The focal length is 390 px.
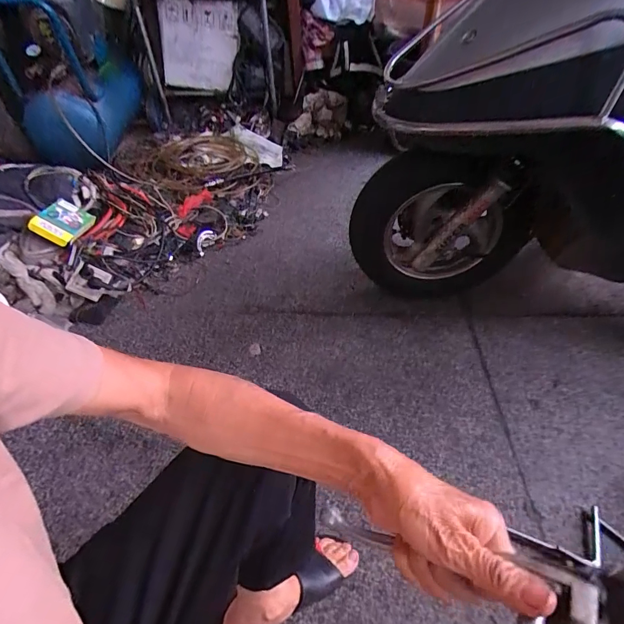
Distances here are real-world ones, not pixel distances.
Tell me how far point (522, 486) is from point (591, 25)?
0.746 meters

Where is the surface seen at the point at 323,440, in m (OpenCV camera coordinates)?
(0.009, 0.099, 0.301)

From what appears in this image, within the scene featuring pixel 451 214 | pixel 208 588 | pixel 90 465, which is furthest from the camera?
pixel 451 214

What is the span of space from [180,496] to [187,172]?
1366 mm

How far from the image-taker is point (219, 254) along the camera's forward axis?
1260 millimetres

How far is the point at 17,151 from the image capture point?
4.606 feet

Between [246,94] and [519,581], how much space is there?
199.6 cm

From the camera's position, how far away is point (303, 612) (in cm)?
62.0

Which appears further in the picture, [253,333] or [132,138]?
[132,138]

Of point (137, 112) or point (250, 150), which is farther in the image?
point (137, 112)

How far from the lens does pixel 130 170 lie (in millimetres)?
1468

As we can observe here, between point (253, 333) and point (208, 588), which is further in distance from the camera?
point (253, 333)

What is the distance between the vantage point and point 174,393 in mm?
340

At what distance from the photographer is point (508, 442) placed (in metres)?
0.794

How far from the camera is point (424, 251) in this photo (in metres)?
0.869

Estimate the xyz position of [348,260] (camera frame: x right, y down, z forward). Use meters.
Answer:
(0.106, -0.149, 1.132)

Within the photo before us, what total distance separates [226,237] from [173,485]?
102.0 cm

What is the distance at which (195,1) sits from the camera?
160.4cm

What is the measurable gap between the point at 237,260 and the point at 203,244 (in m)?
0.126

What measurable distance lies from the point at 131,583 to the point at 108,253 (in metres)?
1.006

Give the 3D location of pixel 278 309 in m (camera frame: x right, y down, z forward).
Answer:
(-0.093, -0.008, 1.090)

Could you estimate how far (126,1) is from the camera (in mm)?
1815

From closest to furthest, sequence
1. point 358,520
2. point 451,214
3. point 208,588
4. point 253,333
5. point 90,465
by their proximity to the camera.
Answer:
point 208,588
point 358,520
point 90,465
point 451,214
point 253,333
